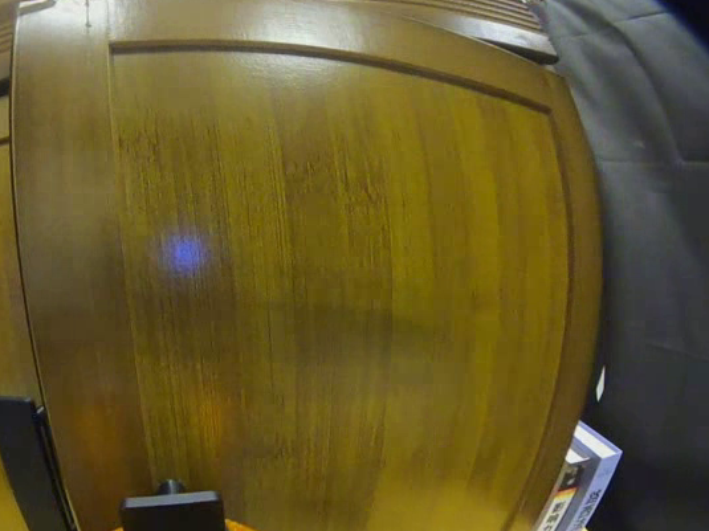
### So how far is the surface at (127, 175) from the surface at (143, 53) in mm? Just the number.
48

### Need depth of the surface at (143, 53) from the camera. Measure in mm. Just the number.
107

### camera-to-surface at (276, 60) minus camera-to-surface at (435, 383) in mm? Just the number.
-22

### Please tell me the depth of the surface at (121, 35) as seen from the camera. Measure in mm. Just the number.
104

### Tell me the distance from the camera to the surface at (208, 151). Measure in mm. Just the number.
115

